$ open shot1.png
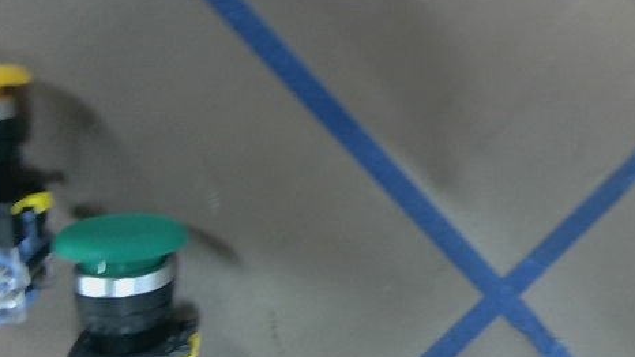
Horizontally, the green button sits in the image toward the left.
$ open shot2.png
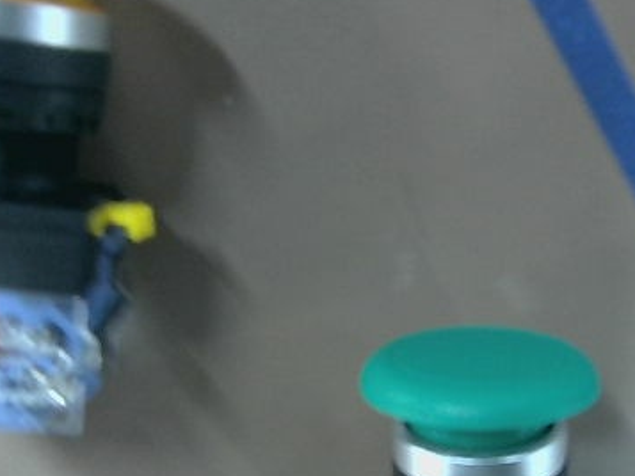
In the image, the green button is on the right.
